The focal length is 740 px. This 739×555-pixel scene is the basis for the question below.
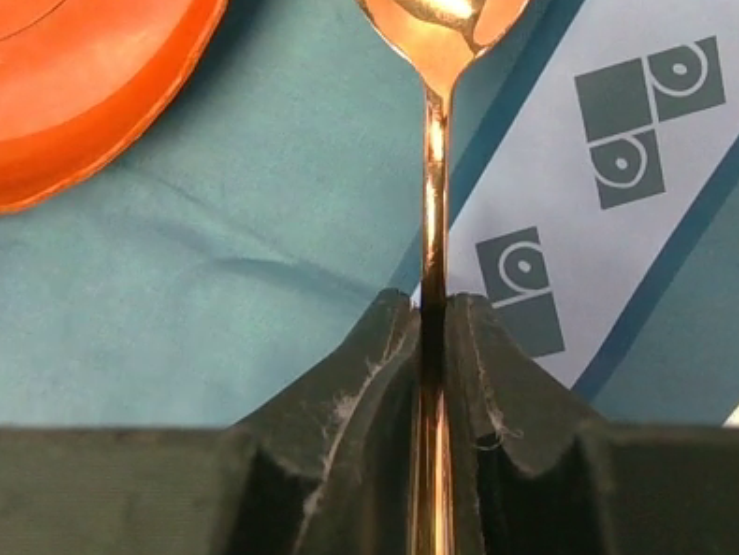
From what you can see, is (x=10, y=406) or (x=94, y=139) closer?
(x=94, y=139)

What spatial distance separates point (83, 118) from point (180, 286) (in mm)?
44

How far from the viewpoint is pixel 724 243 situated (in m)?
0.159

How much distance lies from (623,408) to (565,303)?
31 mm

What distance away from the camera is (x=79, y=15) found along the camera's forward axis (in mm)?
160

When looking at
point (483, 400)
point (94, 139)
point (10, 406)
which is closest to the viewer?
point (483, 400)

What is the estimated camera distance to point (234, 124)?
0.166 metres

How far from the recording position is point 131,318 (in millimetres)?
185

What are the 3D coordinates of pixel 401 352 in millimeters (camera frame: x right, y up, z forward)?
(5, -11, 108)

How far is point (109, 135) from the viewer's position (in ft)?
0.526

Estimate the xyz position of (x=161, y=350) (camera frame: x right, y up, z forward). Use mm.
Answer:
(-50, -17, 186)

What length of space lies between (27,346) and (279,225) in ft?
0.234

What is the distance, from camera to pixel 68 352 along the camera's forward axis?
7.44 inches

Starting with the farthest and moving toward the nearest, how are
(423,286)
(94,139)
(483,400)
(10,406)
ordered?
1. (10,406)
2. (94,139)
3. (423,286)
4. (483,400)

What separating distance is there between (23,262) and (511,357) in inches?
5.11

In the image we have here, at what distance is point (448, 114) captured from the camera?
130 mm

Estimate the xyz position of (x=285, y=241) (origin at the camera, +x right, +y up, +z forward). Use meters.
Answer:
(-0.019, 0.009, 0.173)

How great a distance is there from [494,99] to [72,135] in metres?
0.094

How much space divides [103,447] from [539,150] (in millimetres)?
137

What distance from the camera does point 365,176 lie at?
6.53 inches

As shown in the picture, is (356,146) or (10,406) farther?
(10,406)

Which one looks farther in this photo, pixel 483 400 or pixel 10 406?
pixel 10 406

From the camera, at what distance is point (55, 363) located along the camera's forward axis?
190 millimetres
